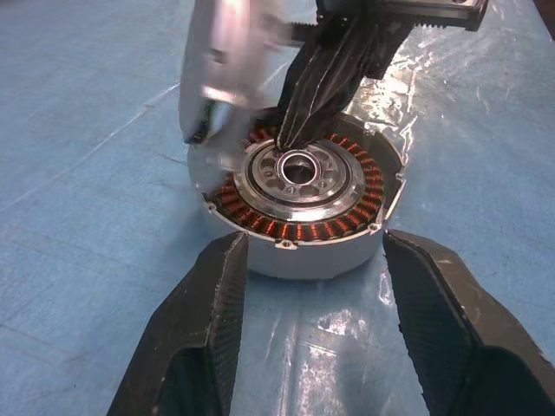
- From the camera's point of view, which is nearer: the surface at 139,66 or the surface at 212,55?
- the surface at 212,55
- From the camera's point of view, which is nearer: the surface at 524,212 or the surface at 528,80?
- the surface at 524,212
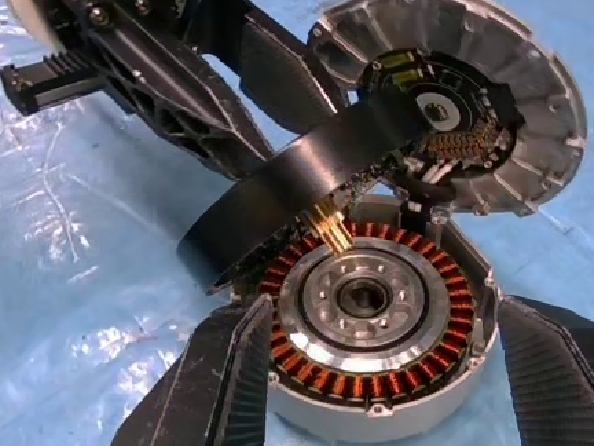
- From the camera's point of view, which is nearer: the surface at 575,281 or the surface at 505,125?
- the surface at 505,125
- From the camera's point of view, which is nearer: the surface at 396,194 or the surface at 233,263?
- the surface at 233,263
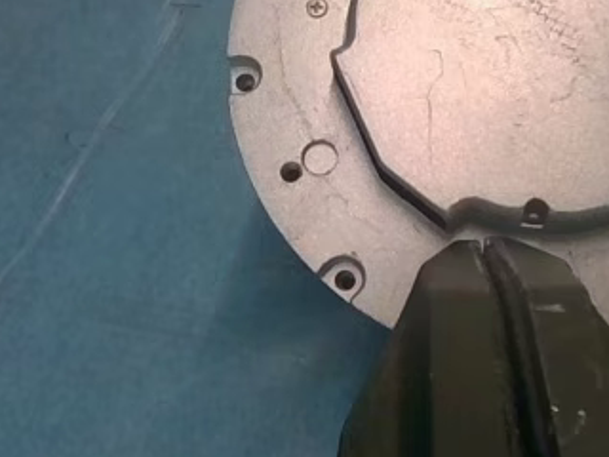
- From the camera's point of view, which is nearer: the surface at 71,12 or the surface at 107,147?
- the surface at 107,147
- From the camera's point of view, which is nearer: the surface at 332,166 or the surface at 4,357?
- the surface at 332,166
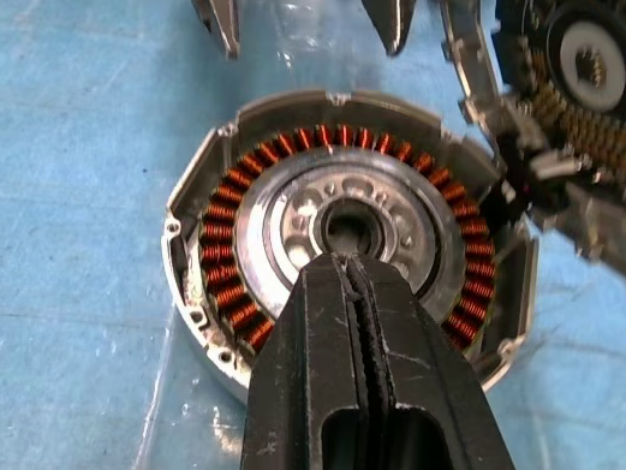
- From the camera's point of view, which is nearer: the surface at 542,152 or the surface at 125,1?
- the surface at 542,152
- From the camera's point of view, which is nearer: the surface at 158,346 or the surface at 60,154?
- the surface at 158,346
